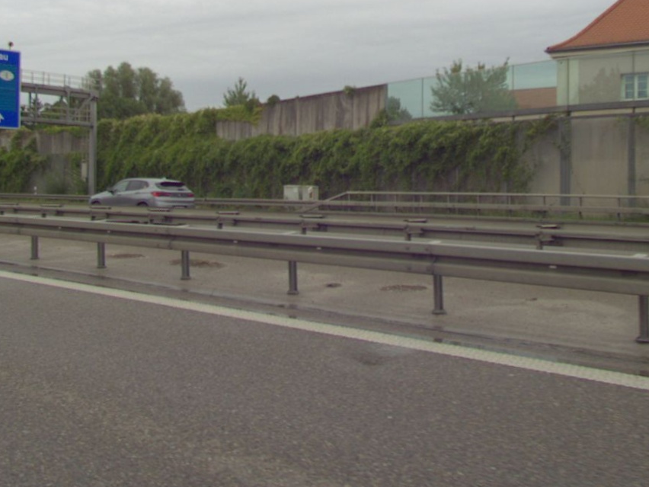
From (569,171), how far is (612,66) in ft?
17.9

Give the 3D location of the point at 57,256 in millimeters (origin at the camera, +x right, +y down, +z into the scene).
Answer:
(-4751, 203, 13534)

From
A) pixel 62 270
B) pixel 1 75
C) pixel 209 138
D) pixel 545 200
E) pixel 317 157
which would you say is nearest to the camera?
pixel 62 270

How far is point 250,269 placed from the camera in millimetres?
11312

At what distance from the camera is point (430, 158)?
3300 centimetres

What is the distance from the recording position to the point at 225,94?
53.6 meters

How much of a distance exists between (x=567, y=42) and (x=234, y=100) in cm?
2809

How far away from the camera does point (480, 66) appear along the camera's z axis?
43946mm

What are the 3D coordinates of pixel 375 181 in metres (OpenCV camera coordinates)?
(2.44, -2.90, 36.19)

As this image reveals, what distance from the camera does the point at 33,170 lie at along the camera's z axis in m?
68.8

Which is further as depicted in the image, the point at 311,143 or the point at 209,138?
the point at 209,138

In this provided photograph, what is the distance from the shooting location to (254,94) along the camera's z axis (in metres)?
54.9

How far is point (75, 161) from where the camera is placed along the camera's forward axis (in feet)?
213

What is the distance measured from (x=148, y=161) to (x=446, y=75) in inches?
923

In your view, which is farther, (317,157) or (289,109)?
(289,109)

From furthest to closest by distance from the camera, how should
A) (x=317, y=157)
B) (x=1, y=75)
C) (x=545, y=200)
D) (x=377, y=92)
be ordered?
(x=1, y=75) → (x=317, y=157) → (x=377, y=92) → (x=545, y=200)

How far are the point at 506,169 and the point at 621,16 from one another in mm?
8608

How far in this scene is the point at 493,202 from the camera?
31.1 meters

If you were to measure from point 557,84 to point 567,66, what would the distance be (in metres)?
0.82

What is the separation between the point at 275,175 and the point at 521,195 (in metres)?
16.1

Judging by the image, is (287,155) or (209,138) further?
(209,138)

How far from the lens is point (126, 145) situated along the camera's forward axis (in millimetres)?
59472

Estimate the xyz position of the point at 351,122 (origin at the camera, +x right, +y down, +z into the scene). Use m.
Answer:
(1.35, -5.99, 38.27)
